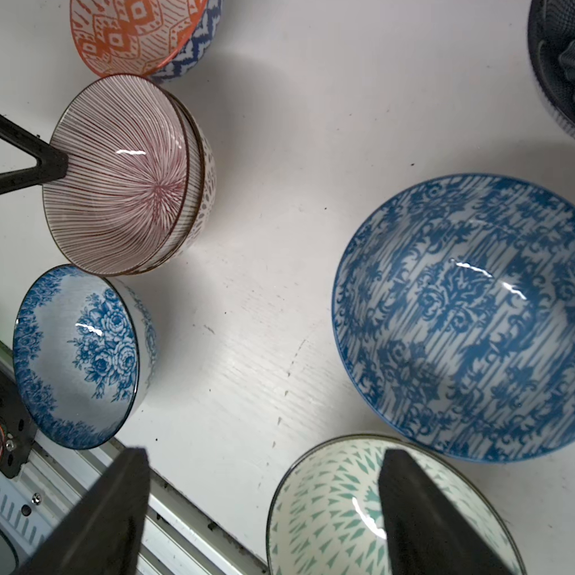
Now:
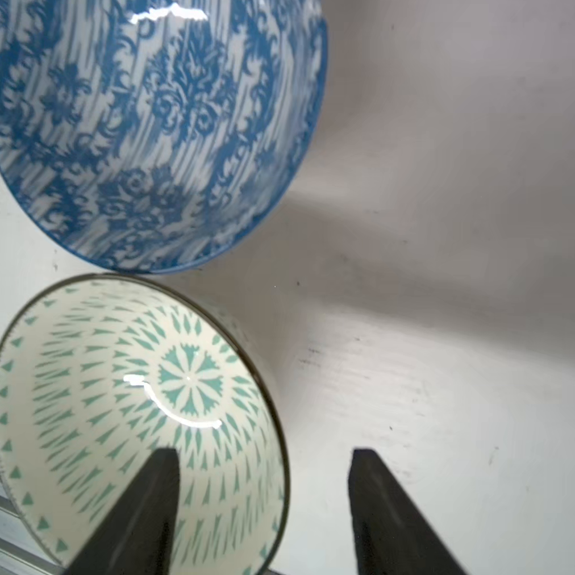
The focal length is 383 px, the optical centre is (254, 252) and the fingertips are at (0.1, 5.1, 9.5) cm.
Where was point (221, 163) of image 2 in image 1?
[471, 359]
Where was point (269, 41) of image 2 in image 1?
[540, 295]
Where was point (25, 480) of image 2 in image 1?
out of view
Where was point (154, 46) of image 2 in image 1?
[434, 259]
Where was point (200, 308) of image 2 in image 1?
[480, 495]
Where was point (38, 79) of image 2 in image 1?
[361, 274]
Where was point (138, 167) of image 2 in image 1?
[400, 340]
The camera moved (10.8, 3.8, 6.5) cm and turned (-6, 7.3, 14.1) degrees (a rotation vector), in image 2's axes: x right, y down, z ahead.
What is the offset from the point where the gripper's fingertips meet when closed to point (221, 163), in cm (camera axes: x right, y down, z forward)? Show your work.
In image 1: (471, 359)
Lens distortion: small
Without the rotation = (471, 359) rotated by (6, -7.3, -14.1) degrees = (421, 266)
Parallax in x = 421 - 221 = 200 px
Pixels from centre = 421 - 254 = 167 px
Depth = (focal length · move right - pixels from centre · move ahead) / parallax = (383 · 10.8 - 167 · 6.5) / 200 = (4136.4 - 1085.5) / 200 = 3050.9 / 200 = 15.3 cm
Right of the camera ≈ -1.3 cm
Down from the camera ≈ -3.3 cm
Offset = (right, down, depth) - fingertips = (-1.3, -3.3, 15.3) - (0.1, 5.1, 9.5) = (-1.4, -8.4, 5.8) cm
Would closing now pinch that exact spot? no
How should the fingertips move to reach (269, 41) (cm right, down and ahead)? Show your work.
In image 1: (540, 295)
Lens distortion: small
Without the rotation = (540, 295) rotated by (6, -7.3, -14.1) degrees = (468, 194)
Parallax in x = 468 - 269 = 199 px
Pixels from centre = 468 - 254 = 214 px
Depth = (focal length · move right - pixels from centre · move ahead) / parallax = (383 · 10.8 - 214 · 6.5) / 199 = (4136.4 - 1391) / 199 = 2745.4 / 199 = 13.8 cm
Right of the camera ≈ 0.5 cm
Down from the camera ≈ -7.1 cm
Offset = (right, down, depth) - fingertips = (0.5, -7.1, 13.8) - (0.1, 5.1, 9.5) = (0.4, -12.2, 4.3) cm
Would closing now pinch that exact spot? no
